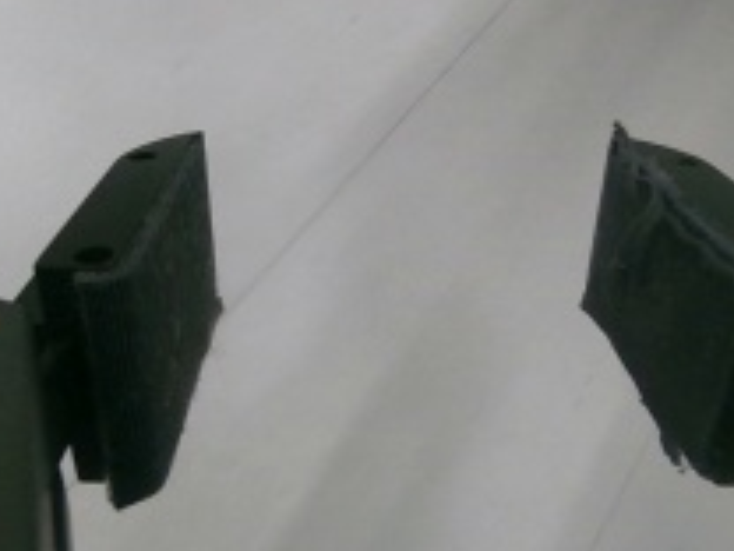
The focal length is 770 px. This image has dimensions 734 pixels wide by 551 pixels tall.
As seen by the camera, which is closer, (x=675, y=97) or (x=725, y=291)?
(x=725, y=291)

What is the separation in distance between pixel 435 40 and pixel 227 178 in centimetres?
7.6

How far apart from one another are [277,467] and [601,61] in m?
0.146

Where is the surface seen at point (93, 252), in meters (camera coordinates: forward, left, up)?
(0.082, 0.029, 0.002)

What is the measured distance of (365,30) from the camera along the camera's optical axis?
22.5cm

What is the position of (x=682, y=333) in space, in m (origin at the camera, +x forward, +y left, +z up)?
(0.092, -0.038, -0.007)

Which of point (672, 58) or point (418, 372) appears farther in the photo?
point (672, 58)

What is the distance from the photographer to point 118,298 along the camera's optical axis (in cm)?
7.7

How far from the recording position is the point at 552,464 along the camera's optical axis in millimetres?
160

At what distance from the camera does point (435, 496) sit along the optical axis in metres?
0.157

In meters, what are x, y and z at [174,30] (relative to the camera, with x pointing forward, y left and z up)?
(0.224, 0.057, 0.072)

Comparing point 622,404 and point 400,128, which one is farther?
point 400,128

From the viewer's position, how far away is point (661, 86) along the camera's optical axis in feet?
0.707

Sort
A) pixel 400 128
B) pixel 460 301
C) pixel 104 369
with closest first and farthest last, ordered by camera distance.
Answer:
1. pixel 104 369
2. pixel 460 301
3. pixel 400 128

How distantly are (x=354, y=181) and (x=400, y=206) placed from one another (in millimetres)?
14

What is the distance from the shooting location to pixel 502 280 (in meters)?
0.183

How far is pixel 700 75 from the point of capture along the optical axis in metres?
0.218

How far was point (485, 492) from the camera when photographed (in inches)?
6.19

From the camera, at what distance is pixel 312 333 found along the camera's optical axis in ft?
0.573

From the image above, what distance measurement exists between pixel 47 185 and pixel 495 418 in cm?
12.6

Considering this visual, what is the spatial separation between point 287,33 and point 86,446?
16.6cm

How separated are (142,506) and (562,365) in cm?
9.5

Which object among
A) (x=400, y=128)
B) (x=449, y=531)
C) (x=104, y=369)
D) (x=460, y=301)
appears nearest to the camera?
(x=104, y=369)
